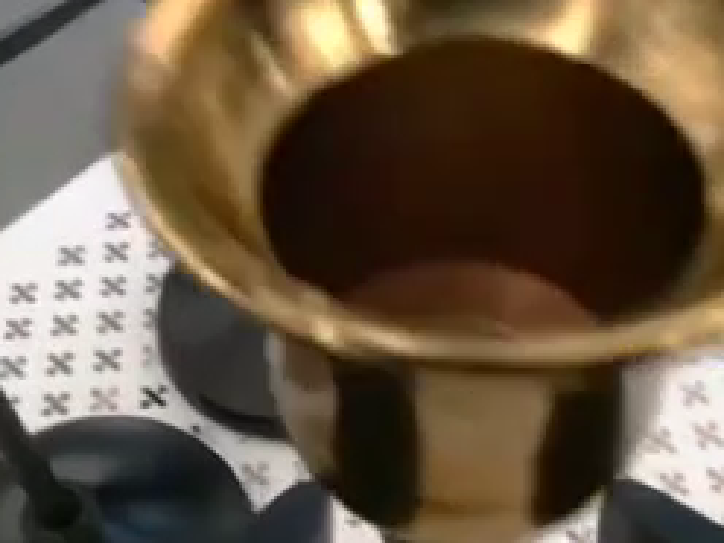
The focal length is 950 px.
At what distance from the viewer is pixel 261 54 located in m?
0.092

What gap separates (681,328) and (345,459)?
0.032 meters

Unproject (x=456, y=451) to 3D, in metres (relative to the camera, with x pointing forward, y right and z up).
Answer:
(0.078, 0.008, -0.015)

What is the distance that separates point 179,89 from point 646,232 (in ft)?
0.159

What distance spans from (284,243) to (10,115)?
1976mm

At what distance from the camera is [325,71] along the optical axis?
0.097 metres

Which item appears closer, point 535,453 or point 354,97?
point 535,453

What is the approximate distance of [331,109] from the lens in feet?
0.324

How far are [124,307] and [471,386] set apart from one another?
0.655 feet

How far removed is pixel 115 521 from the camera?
0.626 ft

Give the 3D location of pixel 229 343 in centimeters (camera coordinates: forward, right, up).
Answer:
(23.2, -3.2, -1.8)

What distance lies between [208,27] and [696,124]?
1.85 inches

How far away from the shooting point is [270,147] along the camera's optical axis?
9.4 cm

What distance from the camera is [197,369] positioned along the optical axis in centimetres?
22.6

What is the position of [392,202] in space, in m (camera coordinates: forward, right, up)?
(0.105, 0.003, 0.007)

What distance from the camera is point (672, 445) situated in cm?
22.5

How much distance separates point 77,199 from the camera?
28.4 centimetres

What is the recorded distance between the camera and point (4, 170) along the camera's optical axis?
1.819 m

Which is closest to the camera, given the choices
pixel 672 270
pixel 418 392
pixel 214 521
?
pixel 418 392

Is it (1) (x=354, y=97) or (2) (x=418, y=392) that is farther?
(1) (x=354, y=97)

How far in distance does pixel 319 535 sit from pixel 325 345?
0.029 m

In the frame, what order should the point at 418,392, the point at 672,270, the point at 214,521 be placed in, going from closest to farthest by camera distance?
the point at 418,392
the point at 672,270
the point at 214,521

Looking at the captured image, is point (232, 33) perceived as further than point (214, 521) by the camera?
No
